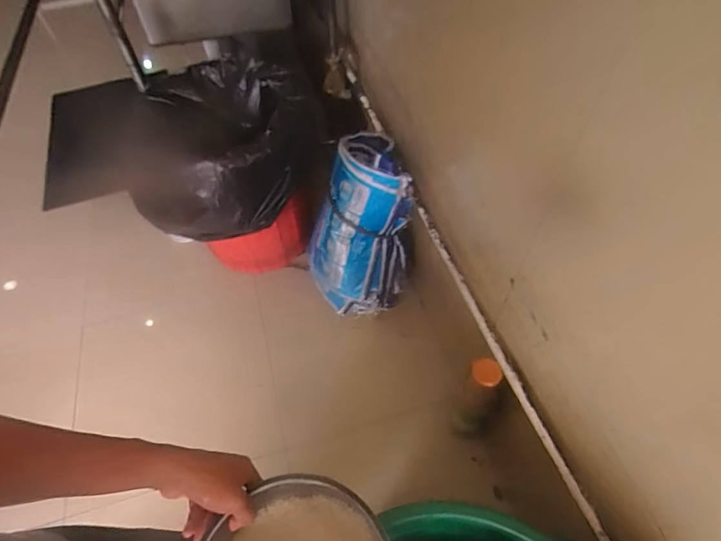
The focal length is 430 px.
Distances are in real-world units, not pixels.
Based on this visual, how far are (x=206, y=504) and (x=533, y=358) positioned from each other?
1.899 ft

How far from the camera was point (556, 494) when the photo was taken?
1004 millimetres

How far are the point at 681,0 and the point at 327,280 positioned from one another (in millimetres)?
1318

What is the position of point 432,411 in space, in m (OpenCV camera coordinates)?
(0.201, 0.395, 1.196)

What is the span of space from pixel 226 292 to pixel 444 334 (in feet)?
2.48

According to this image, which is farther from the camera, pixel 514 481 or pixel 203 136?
pixel 203 136

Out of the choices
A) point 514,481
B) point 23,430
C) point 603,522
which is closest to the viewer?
point 23,430

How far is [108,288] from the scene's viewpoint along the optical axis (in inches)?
58.47

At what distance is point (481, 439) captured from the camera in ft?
3.71

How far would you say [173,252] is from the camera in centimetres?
149.0

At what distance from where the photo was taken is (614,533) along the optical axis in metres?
0.62

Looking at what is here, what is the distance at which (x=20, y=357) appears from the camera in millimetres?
1410

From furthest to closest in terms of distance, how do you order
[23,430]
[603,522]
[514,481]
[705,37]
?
[705,37], [514,481], [603,522], [23,430]

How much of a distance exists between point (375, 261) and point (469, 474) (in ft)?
2.03

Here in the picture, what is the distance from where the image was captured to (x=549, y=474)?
3.373ft

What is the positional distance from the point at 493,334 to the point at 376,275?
44.9 cm

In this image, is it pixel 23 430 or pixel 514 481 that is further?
pixel 514 481

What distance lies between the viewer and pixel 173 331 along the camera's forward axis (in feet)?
4.72

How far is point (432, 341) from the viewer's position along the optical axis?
133.9 centimetres

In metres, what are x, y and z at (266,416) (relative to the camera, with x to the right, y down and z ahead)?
(-0.295, 0.455, 1.332)

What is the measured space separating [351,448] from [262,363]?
0.41 meters

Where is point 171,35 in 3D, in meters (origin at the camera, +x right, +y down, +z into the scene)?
(-0.607, -0.755, 1.375)

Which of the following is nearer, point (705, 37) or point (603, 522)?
point (603, 522)
